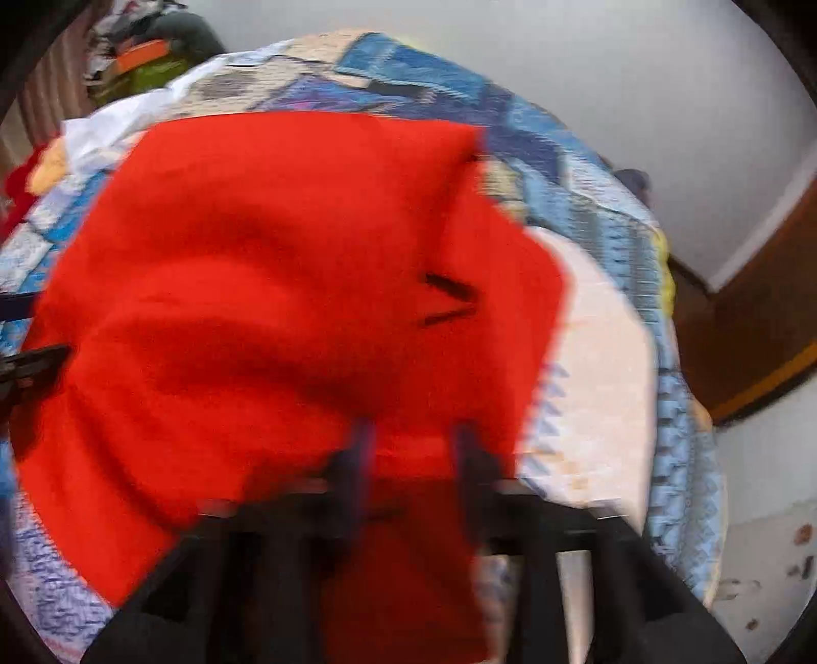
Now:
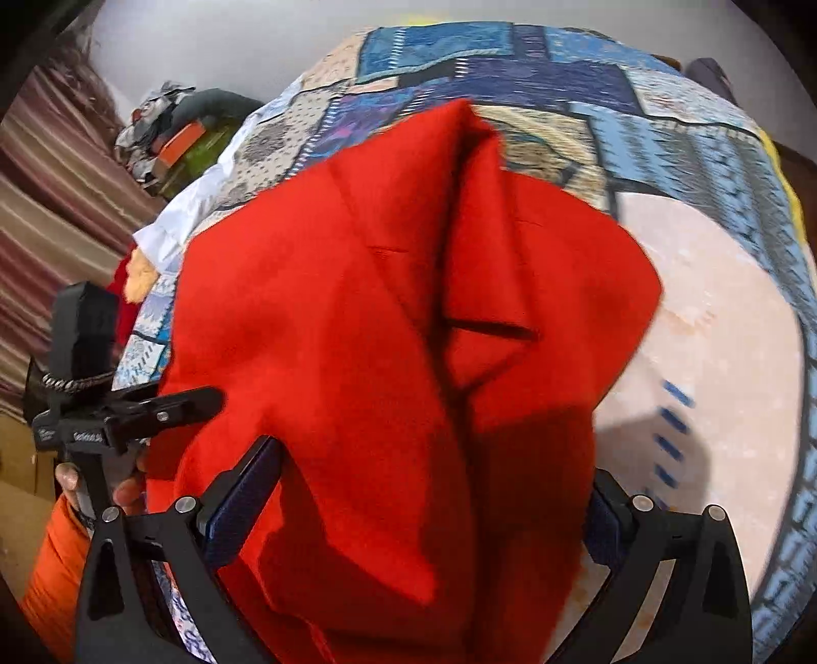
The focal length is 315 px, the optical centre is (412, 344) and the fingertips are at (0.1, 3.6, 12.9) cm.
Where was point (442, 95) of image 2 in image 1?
[415, 111]
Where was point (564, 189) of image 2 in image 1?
[491, 210]
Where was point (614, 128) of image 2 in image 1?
[539, 188]
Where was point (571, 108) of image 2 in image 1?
[512, 161]
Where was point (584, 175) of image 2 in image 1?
[509, 207]
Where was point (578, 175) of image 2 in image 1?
[503, 204]
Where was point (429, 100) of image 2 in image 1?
[400, 110]
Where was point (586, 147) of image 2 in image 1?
[518, 191]
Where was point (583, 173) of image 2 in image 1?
[509, 205]
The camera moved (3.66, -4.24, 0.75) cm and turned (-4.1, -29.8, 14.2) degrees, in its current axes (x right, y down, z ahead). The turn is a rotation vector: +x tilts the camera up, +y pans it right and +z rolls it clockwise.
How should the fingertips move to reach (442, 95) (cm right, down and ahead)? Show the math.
Match in image 1: (415, 111)
Lens distortion: too large to triangulate
Estimated depth ≈ 20.8 cm
Right of the camera ≈ 2.6 cm
Down from the camera ≈ -21.5 cm
Offset = (right, down, depth) - fingertips = (2.6, -21.5, 20.8) - (0.1, 3.6, 12.9) = (2.5, -25.1, 7.9) cm
If I closed now, would that point be between the fingertips? no
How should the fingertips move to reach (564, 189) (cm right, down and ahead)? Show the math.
Match in image 1: (491, 210)
Lens distortion: too large to triangulate
Estimated depth ≈ 11.9 cm
Right of the camera ≈ 7.0 cm
Down from the camera ≈ -7.1 cm
Offset = (right, down, depth) - fingertips = (7.0, -7.1, 11.9) - (0.1, 3.6, 12.9) = (6.9, -10.7, -1.0) cm
If I closed now, would that point be between the fingertips? no
